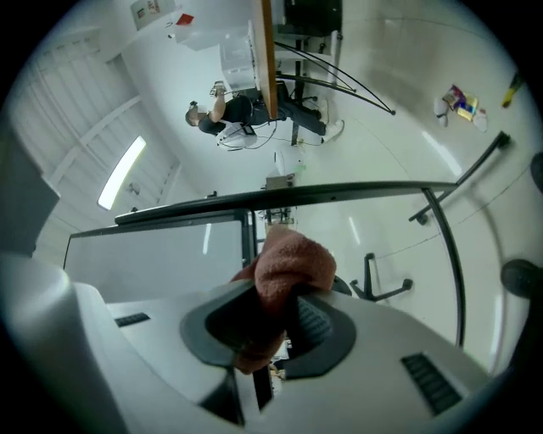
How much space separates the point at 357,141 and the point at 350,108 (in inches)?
11.92

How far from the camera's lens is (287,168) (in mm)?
2277

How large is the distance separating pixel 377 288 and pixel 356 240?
452 mm

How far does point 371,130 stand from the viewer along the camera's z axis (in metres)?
0.661

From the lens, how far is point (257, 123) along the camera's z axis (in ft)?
3.753

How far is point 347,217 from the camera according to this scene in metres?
1.168

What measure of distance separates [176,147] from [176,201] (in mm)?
1182

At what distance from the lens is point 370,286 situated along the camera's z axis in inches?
28.35

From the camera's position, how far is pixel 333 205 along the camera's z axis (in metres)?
1.424

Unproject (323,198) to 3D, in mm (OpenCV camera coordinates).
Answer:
(85, -25, 190)

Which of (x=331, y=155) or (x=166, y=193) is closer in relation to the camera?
(x=331, y=155)

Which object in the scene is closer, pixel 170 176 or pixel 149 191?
pixel 149 191

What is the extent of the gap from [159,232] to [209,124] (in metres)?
1.258

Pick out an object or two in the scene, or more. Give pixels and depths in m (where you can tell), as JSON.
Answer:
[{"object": "cloth", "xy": [289, 267]}, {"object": "frame bar", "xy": [296, 193], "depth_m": 0.182}]

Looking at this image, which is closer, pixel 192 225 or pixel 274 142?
pixel 192 225

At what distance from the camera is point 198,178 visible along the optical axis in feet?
9.830

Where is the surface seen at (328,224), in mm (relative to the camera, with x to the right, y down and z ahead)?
(776, 122, 1577)

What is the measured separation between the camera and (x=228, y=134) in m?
1.114
